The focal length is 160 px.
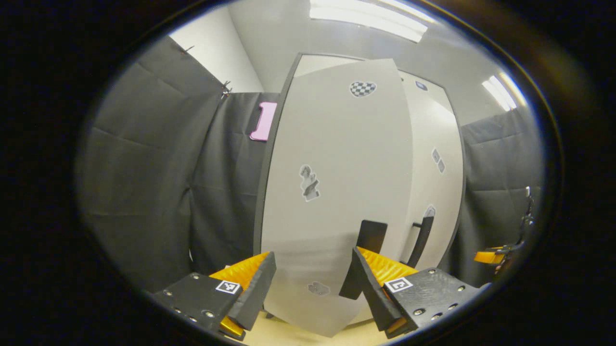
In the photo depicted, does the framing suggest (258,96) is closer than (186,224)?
No

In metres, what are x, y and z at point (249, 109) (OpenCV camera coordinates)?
(-0.403, -0.502, 0.887)

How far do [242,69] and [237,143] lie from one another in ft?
4.651

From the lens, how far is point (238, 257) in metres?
0.738

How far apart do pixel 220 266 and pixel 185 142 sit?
913mm

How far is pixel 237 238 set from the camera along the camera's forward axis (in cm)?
76.2

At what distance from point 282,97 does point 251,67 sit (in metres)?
2.036

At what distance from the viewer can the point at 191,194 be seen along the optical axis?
74.9cm

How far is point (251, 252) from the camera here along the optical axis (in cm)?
75.7

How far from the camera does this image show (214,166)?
809 millimetres

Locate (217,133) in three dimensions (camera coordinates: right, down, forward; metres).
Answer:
(-0.600, -0.307, 0.841)

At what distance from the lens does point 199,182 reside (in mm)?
775

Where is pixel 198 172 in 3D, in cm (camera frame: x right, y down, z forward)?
(-69.1, -1.7, 78.5)

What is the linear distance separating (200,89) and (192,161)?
1.843 feet

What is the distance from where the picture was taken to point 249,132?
86.6cm

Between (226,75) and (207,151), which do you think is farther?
(226,75)

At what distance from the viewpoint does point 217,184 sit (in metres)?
0.795

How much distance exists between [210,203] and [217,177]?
0.185m

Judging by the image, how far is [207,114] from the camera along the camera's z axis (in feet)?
2.667

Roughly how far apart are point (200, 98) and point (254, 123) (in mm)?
470
